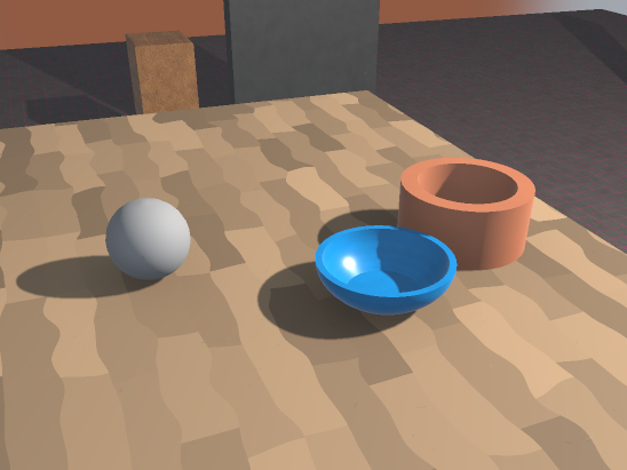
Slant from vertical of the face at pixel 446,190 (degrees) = 0
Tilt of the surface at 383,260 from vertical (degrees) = 48
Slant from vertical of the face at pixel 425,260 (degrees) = 36
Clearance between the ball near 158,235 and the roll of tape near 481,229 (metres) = 0.160
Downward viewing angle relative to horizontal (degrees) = 28
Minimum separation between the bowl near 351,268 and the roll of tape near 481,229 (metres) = 0.010
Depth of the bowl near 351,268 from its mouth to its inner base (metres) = 0.025
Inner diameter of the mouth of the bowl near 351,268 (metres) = 0.085
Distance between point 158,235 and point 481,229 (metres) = 0.223
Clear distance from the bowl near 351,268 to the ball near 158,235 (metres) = 0.089
